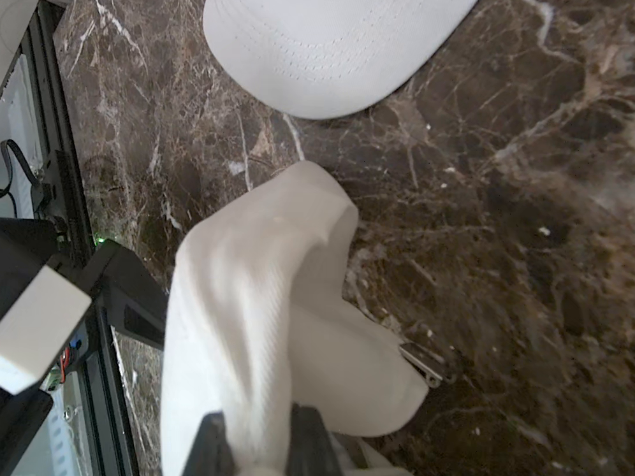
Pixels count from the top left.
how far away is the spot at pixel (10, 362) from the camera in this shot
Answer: 124 millimeters
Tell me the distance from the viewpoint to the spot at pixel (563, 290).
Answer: 165 millimeters
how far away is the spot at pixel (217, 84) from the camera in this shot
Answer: 273 millimeters
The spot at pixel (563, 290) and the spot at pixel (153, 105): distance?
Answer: 285 millimeters
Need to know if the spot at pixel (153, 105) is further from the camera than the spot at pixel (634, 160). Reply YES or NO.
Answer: YES
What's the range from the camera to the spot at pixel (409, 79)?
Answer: 197 millimeters
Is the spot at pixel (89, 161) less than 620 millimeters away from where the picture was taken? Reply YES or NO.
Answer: YES
